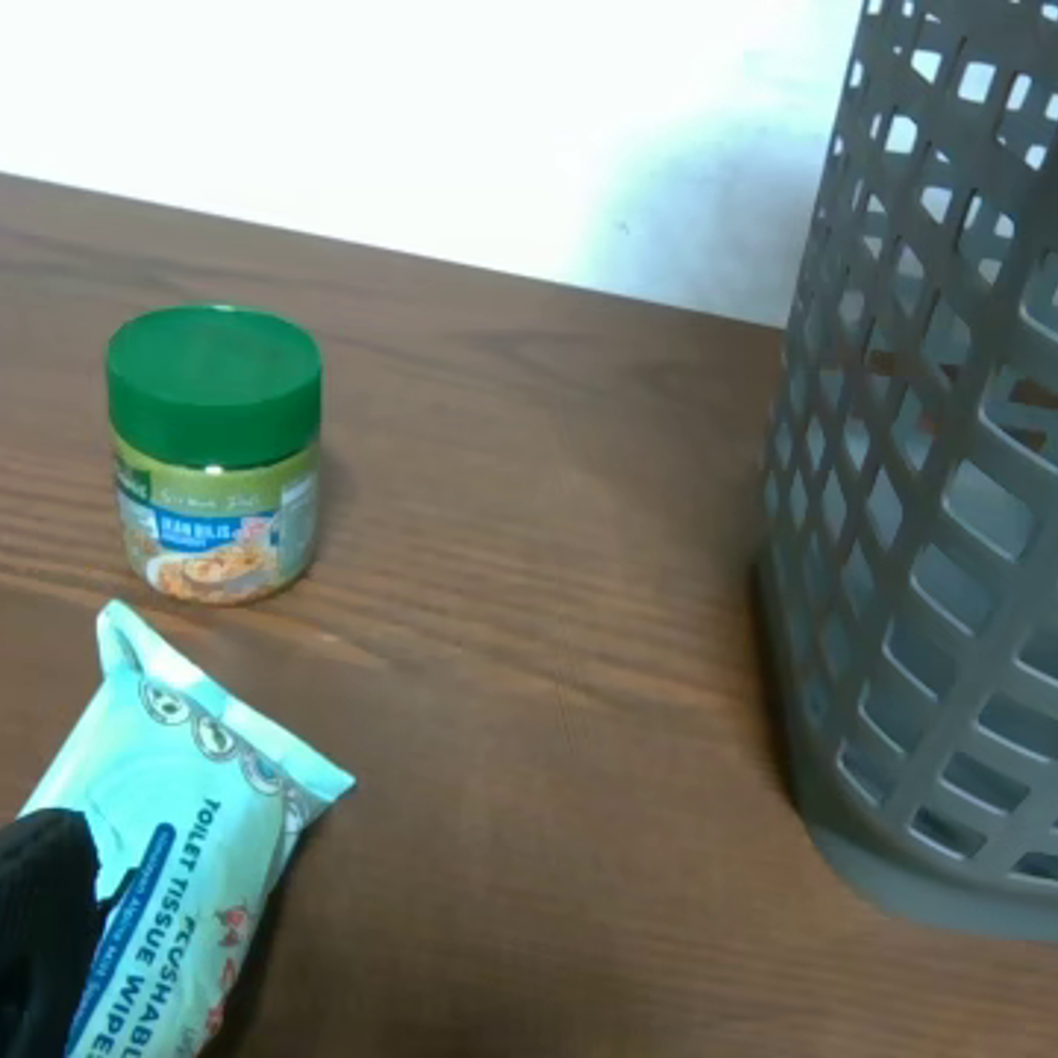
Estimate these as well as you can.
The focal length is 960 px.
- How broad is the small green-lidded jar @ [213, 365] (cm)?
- Roughly 6.1 cm.
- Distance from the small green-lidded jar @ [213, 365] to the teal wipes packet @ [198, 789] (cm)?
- Roughly 13.6 cm.
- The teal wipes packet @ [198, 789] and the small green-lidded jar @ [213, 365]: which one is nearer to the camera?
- The teal wipes packet.
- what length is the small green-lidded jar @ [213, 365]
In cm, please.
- Roughly 9.9 cm.
